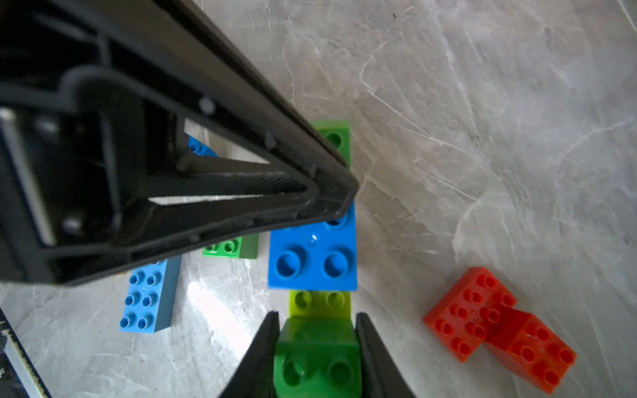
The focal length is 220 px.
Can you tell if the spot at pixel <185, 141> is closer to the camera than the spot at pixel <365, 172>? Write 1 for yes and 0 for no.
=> 1
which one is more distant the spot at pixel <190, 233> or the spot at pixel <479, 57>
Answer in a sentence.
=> That's the spot at pixel <479, 57>.
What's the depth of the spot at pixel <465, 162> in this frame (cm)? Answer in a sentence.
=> The camera is 22.2 centimeters from the spot at pixel <465, 162>.
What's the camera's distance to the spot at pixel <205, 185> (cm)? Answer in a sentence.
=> I'd estimate 8.7 centimeters.
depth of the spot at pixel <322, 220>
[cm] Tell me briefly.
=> Somewhere near 7.4 centimeters.
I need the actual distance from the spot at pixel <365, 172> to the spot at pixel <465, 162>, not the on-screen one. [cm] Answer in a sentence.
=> I'd say 9.9 centimeters.
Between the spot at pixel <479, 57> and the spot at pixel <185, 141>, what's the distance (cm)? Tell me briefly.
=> Best guess: 31.3 centimeters.
